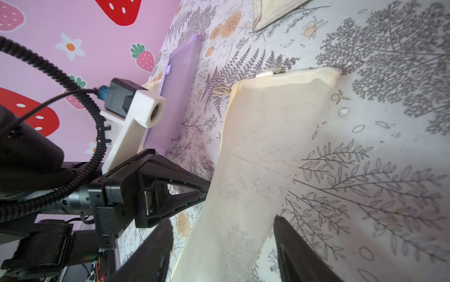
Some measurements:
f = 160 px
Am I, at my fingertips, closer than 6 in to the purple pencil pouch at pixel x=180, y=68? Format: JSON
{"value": false}
